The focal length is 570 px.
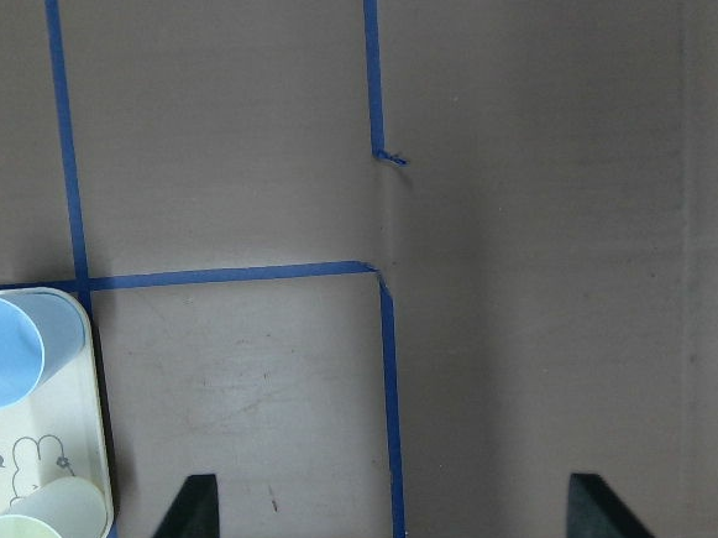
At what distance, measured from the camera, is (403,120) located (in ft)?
1.449

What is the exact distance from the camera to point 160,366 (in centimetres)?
46.1

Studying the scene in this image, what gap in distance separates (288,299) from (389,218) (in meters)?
0.103

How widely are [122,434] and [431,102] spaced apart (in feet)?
1.198

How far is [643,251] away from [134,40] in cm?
42.7

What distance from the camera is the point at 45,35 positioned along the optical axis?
0.432 m

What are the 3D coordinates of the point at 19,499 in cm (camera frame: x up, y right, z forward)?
(-19.3, -28.5, 47.3)

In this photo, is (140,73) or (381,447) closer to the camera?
(140,73)

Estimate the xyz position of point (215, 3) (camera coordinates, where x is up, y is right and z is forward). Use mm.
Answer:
(200, -108, 431)

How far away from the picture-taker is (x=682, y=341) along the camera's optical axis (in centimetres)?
46.2

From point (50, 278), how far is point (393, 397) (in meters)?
0.291

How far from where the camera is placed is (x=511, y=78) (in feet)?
1.441

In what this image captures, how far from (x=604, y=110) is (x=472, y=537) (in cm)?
36.2

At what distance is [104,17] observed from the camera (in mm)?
432

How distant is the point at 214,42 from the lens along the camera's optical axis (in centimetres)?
43.4

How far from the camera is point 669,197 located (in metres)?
0.450

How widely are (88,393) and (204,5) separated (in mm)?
319

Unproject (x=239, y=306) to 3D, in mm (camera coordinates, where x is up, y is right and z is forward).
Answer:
(-30, -96, 456)

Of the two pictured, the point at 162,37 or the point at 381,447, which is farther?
the point at 381,447

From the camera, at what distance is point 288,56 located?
0.436 meters
